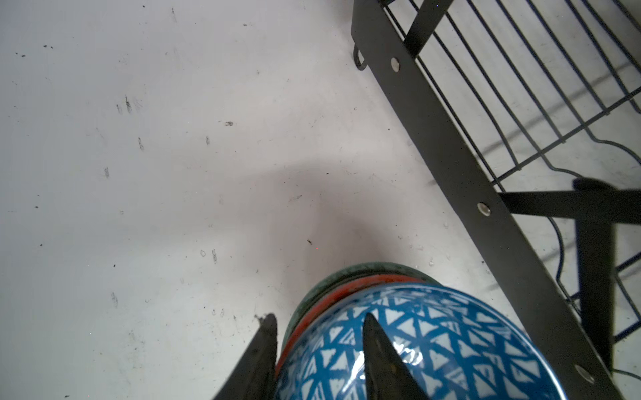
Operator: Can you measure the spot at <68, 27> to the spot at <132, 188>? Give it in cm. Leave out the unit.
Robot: 16.3
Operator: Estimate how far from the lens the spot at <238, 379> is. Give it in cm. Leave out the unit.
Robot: 6.2
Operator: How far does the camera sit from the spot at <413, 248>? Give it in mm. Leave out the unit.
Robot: 185
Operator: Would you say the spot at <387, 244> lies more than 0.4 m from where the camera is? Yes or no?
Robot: No
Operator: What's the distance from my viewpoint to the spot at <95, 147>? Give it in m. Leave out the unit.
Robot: 0.208
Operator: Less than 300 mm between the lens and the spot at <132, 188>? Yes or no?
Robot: Yes
